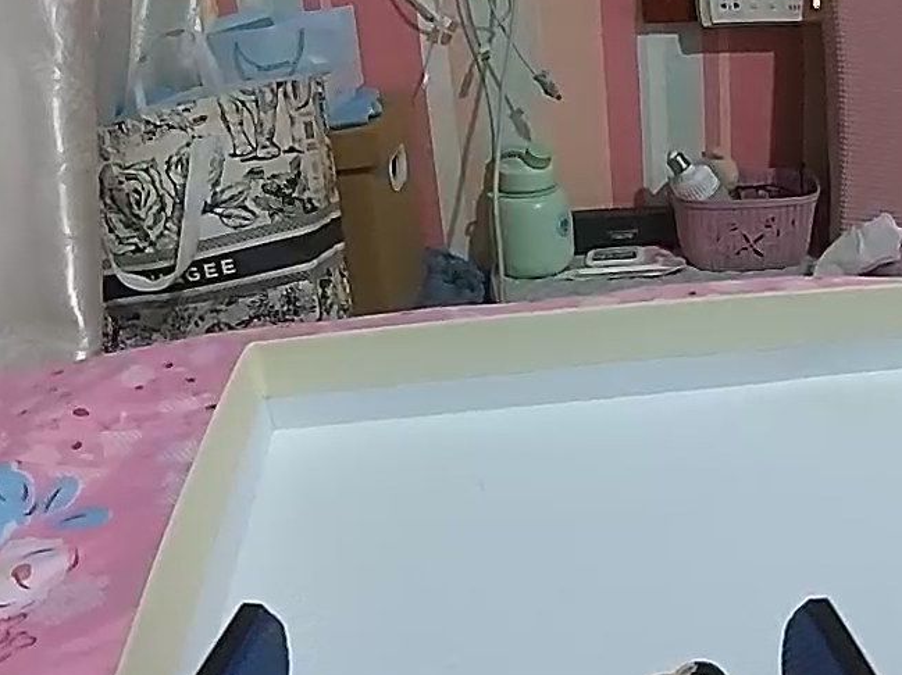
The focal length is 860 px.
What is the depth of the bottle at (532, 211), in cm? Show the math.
True size ≈ 18.1 cm
Opposite edges: (525, 143), (539, 277)
Size in the image = √((539 - 525)² + (277 - 143)²) = 135 px
Distance from the camera = focal length · true size / size in the image = 860 · 18.1 / 135 = 115.3 cm
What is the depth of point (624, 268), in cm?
113.6
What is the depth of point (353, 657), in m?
0.200
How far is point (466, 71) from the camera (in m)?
1.092
